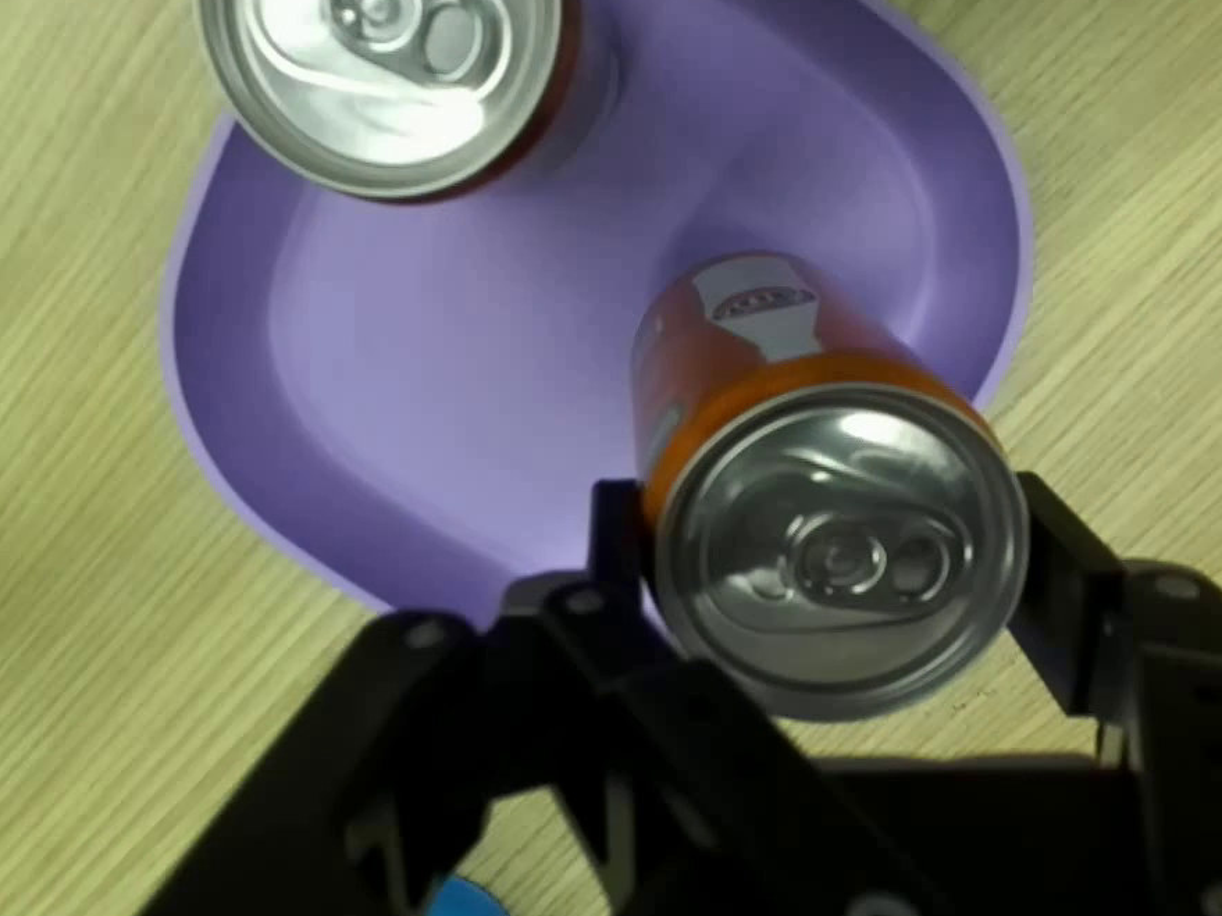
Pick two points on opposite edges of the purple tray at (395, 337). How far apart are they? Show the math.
Actual span ≈ 20.2 cm
Edge pixels: (183, 433), (971, 87)
Span in the image = sqrt((971 - 183)^2 + (433 - 87)^2) = 861 px
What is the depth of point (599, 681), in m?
0.105
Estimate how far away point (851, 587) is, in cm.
14.8
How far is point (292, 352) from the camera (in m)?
0.272
